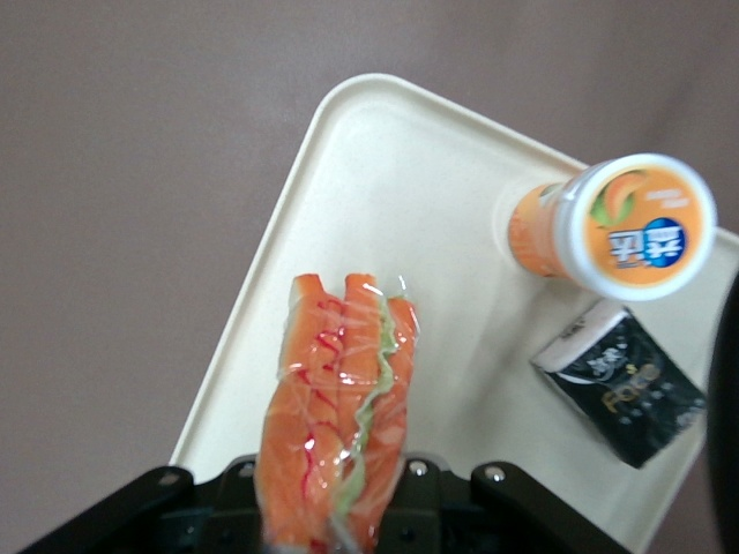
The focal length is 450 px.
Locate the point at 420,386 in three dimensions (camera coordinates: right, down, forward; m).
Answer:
(0.026, 0.061, 0.251)

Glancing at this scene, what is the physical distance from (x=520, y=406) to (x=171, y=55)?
271mm

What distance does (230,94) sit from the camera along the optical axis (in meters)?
0.237

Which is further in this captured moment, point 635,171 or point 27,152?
point 27,152

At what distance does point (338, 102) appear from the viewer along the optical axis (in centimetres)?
23.3

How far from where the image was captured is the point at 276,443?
0.112 m

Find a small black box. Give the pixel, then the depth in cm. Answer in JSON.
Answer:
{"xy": [619, 383], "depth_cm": 22.1}

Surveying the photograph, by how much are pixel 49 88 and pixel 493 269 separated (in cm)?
25.9

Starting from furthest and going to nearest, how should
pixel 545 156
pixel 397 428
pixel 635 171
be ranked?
pixel 545 156 → pixel 635 171 → pixel 397 428

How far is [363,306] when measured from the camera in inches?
6.52

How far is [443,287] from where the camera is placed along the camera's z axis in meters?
0.245

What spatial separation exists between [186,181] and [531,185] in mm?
187

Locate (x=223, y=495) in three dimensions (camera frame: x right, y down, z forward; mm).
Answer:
(-34, 49, 100)

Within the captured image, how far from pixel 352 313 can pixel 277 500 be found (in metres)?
0.073

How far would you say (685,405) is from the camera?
0.223m

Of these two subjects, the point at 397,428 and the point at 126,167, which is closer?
the point at 397,428

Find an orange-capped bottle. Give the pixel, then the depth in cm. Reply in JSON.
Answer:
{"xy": [624, 227], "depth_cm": 16.1}

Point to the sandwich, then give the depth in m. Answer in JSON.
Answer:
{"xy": [343, 403], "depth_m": 0.124}

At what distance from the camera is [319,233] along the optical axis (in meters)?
0.242

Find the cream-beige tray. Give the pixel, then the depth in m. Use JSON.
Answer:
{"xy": [393, 196], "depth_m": 0.240}

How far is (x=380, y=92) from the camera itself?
0.766ft
